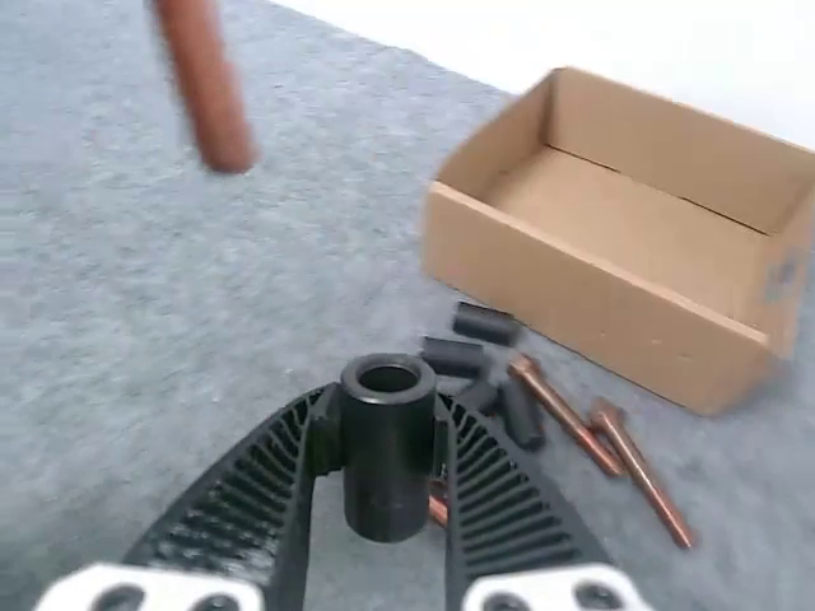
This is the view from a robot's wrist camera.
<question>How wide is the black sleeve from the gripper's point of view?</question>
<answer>0.02 metres</answer>
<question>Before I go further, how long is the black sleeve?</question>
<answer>0.04 metres</answer>
